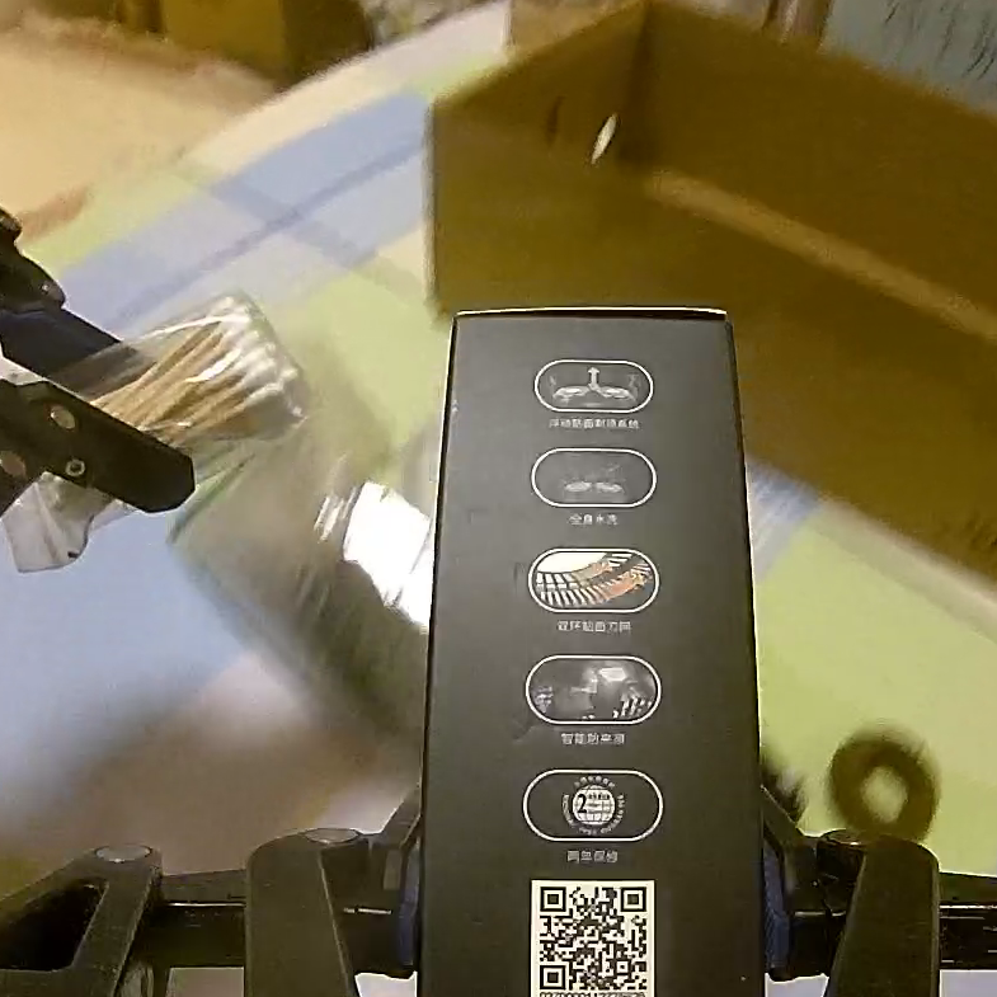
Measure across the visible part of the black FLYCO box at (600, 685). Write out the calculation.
True span ≈ 3.9 cm
Edge pixels: (429, 685), (755, 685)
Span in the image = 755 - 429 = 326 px
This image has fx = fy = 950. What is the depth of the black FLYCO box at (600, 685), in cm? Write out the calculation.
Depth = focal length * true span / span in the image = 950 * 3.9 / 326 = 11.4 cm
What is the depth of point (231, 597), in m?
0.373
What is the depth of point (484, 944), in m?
0.101
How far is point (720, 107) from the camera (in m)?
0.536
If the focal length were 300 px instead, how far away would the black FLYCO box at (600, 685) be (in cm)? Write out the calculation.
Depth = focal length * true span / span in the image = 300 * 3.9 / 326 = 3.6 cm
